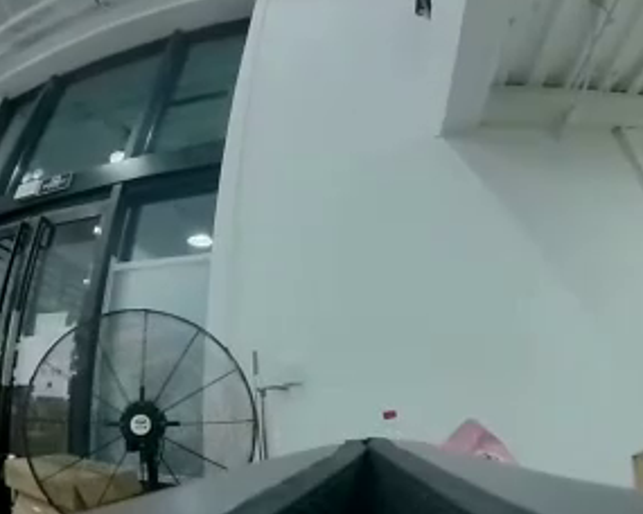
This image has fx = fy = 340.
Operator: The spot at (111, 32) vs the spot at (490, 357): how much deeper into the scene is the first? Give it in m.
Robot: 1.85 m
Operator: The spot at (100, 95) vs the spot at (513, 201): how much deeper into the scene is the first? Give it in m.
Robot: 1.55 m
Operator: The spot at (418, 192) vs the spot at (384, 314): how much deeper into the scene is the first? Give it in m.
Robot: 0.21 m
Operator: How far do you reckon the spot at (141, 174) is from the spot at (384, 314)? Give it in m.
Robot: 1.89 m
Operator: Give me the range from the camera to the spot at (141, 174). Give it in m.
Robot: 2.18 m
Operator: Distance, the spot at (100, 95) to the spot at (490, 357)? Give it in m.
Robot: 3.98 m
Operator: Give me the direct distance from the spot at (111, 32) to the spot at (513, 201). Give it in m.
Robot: 4.16 m
